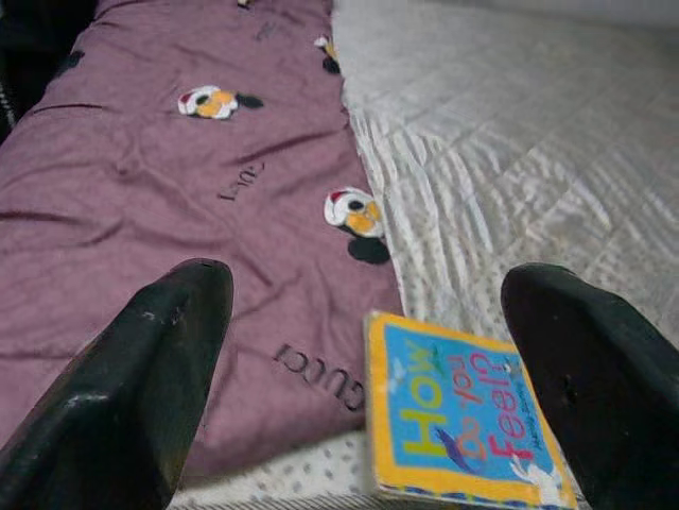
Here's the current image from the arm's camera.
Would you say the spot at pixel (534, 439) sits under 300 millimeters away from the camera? no
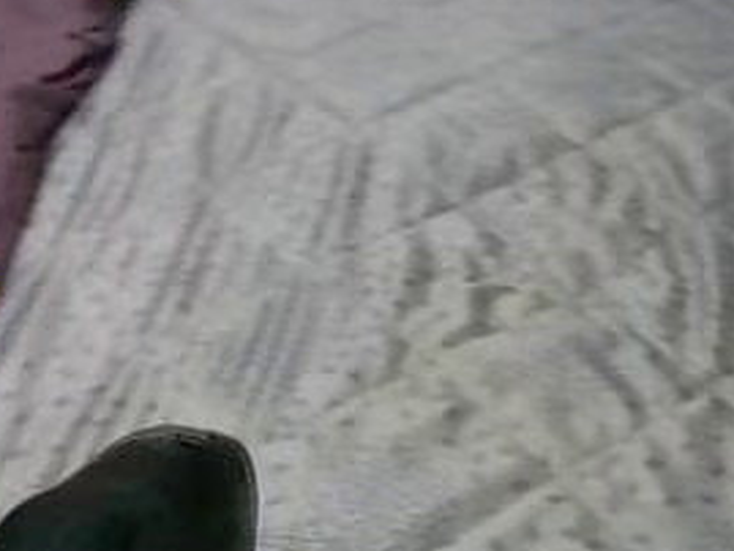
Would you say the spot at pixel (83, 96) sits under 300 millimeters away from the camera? no
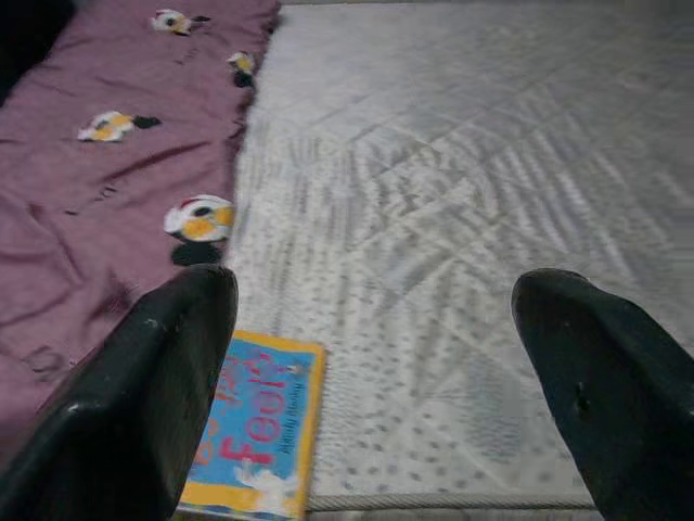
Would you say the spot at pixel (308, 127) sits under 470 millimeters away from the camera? no
